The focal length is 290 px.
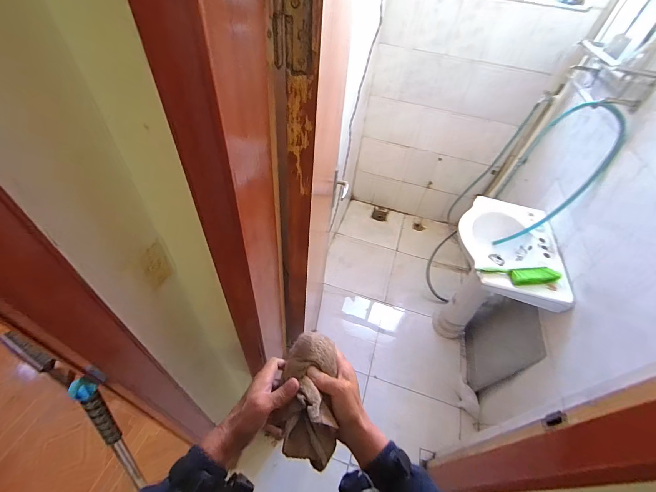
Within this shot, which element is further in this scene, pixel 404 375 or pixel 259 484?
pixel 404 375

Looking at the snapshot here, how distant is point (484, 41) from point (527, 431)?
5.983 ft

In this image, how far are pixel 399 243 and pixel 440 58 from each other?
4.123 feet

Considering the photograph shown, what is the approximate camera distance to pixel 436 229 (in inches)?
90.96

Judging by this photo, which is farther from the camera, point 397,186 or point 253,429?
point 397,186

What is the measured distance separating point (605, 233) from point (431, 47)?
4.422 feet

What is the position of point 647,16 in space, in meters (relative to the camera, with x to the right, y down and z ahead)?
(1.247, -0.897, 1.132)

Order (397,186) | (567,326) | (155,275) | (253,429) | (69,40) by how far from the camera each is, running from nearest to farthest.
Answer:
(69,40) < (253,429) < (155,275) < (567,326) < (397,186)

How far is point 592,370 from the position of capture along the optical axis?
3.025 ft

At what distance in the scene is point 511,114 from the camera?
5.542 feet

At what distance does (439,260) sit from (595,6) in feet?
4.995

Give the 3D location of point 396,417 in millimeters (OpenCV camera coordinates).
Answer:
(346, 868, 1461)

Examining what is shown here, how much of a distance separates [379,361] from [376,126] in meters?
1.585

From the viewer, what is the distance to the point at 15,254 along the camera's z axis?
0.865ft

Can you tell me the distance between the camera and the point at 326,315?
5.835 ft

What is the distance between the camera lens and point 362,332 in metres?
1.758

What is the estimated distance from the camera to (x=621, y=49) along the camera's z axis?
1099mm

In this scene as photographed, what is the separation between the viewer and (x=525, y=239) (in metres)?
1.340

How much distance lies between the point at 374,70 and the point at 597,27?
1093 mm

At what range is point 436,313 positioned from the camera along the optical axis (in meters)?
1.801

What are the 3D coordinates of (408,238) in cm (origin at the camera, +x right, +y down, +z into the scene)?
(65.5, -6.0, 237.0)

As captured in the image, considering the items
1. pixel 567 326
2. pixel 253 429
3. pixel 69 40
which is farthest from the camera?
pixel 567 326

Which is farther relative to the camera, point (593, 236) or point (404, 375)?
point (404, 375)
